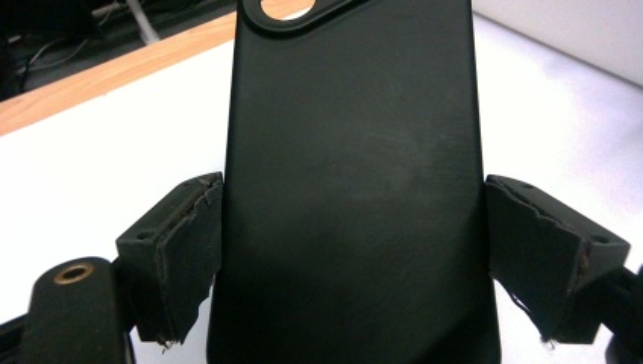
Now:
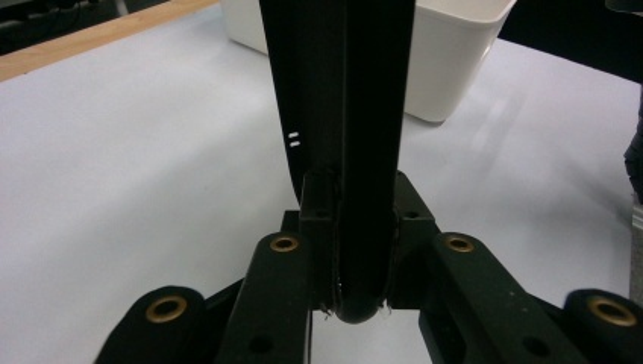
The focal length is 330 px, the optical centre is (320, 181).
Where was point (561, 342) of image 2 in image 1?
on the gripper
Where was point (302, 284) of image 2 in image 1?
on the gripper
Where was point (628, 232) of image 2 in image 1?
out of view
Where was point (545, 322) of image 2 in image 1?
on the gripper
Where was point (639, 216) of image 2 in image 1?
out of view
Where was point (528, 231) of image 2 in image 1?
out of view
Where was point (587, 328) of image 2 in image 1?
on the gripper
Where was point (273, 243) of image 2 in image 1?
on the gripper
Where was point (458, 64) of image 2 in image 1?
out of view
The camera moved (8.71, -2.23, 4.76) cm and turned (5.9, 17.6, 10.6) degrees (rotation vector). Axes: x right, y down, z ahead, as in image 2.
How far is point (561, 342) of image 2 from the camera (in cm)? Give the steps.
Match in image 1: it moves with the camera, so can't triangulate
Estimated depth ≈ 4.9 cm
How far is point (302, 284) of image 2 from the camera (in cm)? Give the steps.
Match in image 1: it moves with the camera, so can't triangulate
Estimated depth ≈ 6.2 cm
